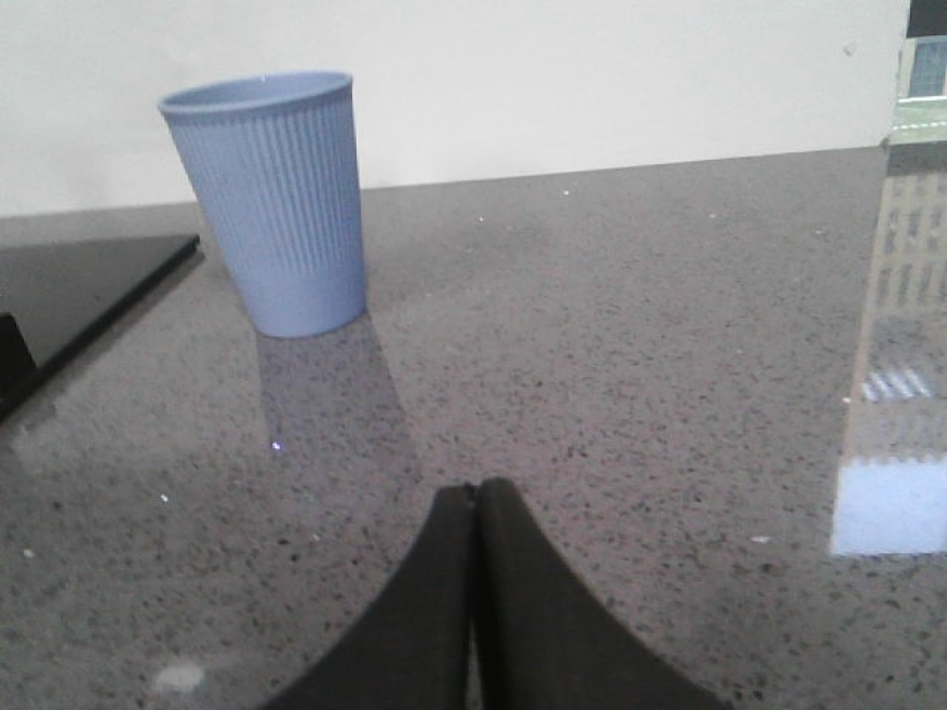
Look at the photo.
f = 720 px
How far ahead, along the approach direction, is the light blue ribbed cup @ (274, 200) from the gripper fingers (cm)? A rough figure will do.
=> It's 20 centimetres.
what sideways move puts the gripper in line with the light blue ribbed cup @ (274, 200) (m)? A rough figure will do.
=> Close to 0.08 metres left.
